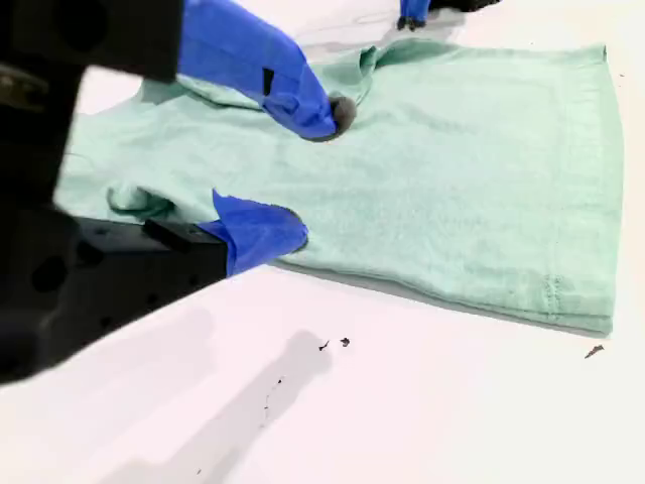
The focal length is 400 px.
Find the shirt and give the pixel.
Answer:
[464,171]

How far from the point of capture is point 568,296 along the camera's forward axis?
0.699 feet

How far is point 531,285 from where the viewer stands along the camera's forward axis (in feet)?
0.72

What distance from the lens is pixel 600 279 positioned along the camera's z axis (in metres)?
0.21

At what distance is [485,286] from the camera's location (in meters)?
0.23

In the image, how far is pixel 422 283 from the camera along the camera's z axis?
23.6cm
